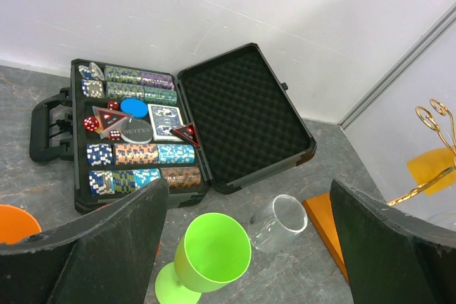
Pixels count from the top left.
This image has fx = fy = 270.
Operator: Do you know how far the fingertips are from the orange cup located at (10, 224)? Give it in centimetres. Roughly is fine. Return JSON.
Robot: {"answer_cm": 24}
